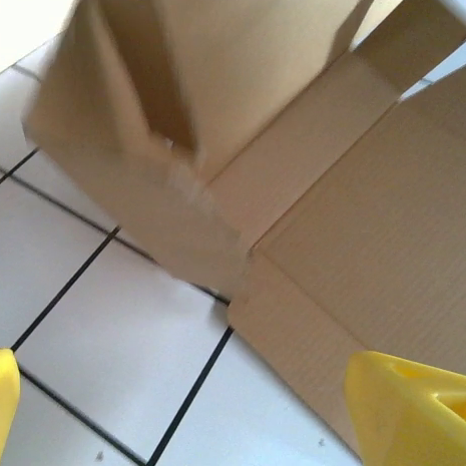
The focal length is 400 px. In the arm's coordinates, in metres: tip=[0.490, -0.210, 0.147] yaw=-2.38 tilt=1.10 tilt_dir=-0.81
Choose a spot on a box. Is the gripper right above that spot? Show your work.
Box: pixel (358, 236)
Going straight down, the gripper lands at: (179, 449)
Gap right in the image ~ 0.117 m
Gap up in the image ~ 0.120 m
Image right, in the arm's axes = (cos(yaw), sin(yaw)) = (cos(-2.38), sin(-2.38)) = (-0.724, -0.690)
Image up, in the arm's axes = (-sin(yaw), cos(yaw)) = (0.690, -0.724)
Move = gap right * image right + gap up * image up = 0.117 * (-0.724, -0.690) + 0.120 * (0.690, -0.724) = (-0.002, -0.168) m
Target = tip + move = (0.490, -0.210) + (-0.002, -0.168) = (0.488, -0.378) m
Length of the move = sqrt((-0.002)**2 + (-0.168)**2) = 0.168 m
Lined up (within 0.02 m)? 0.168 >= 0.02, so no
